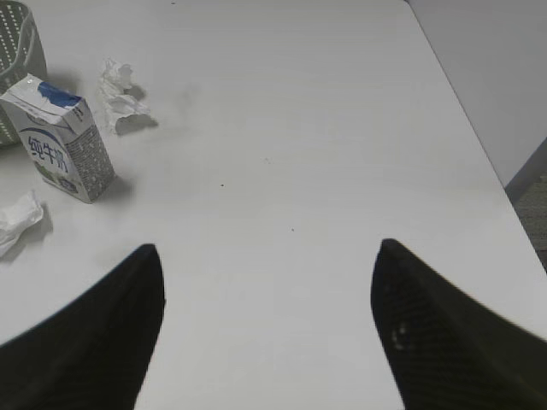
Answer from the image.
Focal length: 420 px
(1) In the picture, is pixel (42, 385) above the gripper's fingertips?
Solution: No.
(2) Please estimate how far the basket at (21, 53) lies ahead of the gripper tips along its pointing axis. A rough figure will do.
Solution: 36cm.
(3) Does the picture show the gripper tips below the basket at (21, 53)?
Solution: Yes.
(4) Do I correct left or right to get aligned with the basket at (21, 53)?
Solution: Left.
